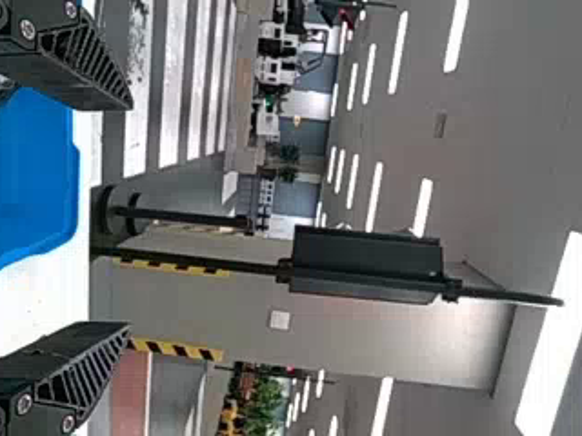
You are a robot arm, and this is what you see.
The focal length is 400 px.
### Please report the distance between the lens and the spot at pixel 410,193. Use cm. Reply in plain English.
From the viewpoint of this photo, the spot at pixel 410,193 is 520.2 cm away.

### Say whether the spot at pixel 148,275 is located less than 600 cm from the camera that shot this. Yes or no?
yes

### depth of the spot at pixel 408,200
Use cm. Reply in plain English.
The distance between the lens and the spot at pixel 408,200 is 521.9 cm.

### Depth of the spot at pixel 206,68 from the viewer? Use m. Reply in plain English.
Measured from the camera, the spot at pixel 206,68 is 4.605 m away.

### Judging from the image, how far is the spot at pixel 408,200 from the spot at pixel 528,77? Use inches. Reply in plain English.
Between the spot at pixel 408,200 and the spot at pixel 528,77, the distance is 97.7 in.

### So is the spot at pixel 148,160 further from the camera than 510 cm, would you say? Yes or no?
no

